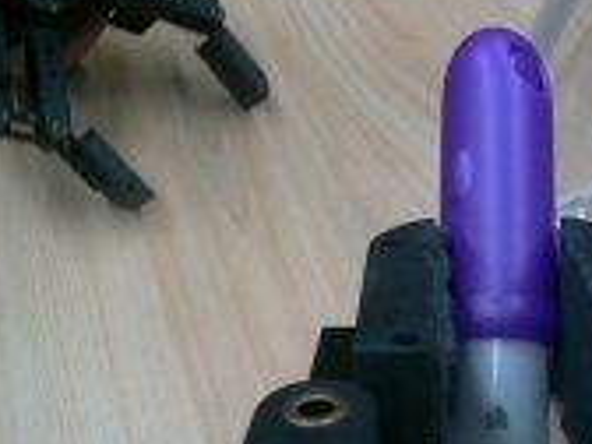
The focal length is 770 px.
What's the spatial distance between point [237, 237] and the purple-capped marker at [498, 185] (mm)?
approximately 257 millimeters
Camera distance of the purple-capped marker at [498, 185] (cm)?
approximately 10.3 centimeters
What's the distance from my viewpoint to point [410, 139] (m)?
approximately 0.389 meters
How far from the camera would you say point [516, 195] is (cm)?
approximately 10.2 centimeters
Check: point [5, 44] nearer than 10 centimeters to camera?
nope
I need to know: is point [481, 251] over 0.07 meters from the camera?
yep
